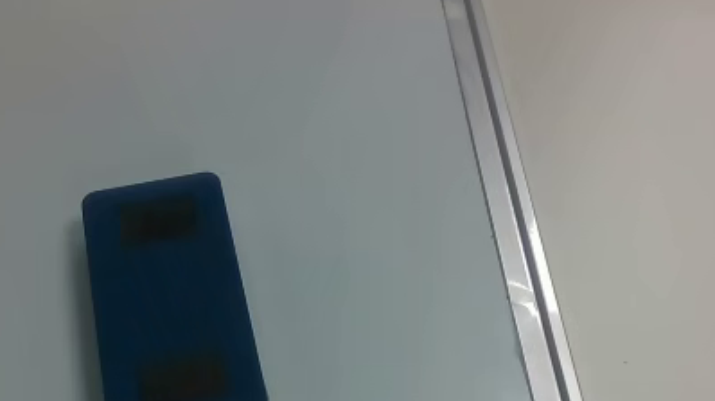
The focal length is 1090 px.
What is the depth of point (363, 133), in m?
0.488
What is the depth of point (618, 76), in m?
0.513
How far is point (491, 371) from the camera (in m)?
0.412
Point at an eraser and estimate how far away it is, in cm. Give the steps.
Position in the image: (173, 315)
Opposite edges: (96, 336), (246, 308)
Size in the image = √((246 - 96)² + (336 - 308)²) = 153 px
Real size ≈ 5.5 cm
Depth = focal length × real size / size in the image = 1090 × 5.5 / 153 = 39.2 cm
